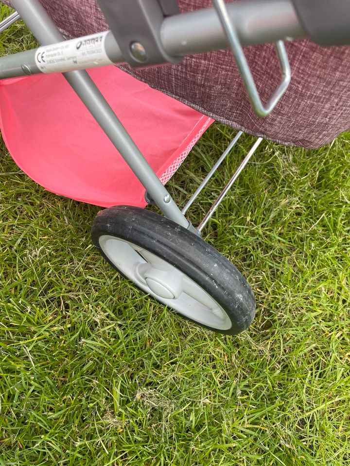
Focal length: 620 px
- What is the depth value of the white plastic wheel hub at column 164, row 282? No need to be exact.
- 21 inches.
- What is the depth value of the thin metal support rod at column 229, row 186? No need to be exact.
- 24 inches.
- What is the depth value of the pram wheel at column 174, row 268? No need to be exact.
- 20 inches.
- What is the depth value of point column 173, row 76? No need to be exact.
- 17 inches.
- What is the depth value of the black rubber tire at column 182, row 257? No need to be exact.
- 19 inches.
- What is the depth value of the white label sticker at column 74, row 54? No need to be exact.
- 15 inches.
